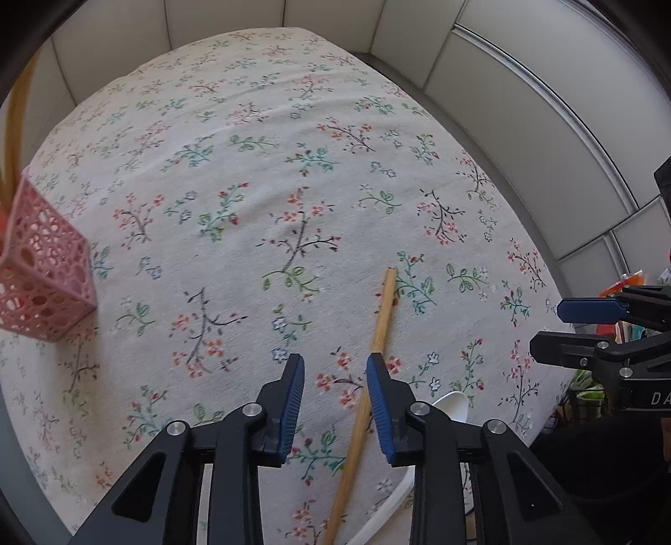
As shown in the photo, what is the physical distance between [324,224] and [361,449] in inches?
6.06

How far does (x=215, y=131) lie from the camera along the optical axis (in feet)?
0.635

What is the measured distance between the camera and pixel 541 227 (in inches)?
22.32

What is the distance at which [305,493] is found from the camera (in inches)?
4.97

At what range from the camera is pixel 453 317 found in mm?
178

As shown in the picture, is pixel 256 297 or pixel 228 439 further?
pixel 256 297

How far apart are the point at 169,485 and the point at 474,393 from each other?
19.2 centimetres

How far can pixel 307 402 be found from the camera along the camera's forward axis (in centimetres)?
14.5

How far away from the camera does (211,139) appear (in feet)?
0.623

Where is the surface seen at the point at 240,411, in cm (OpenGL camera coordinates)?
(-3.1, -3.8, -7.4)

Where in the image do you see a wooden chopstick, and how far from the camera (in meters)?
[361,422], 0.145 meters

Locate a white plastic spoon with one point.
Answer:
(453, 408)

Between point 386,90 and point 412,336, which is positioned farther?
point 386,90

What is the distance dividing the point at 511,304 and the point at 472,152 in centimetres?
76.2

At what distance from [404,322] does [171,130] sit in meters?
0.295

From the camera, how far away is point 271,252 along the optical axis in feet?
0.551

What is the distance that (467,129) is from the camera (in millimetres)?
647

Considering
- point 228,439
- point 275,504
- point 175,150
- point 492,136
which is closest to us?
point 228,439

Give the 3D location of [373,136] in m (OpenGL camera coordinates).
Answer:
(0.035, 0.154, -0.218)
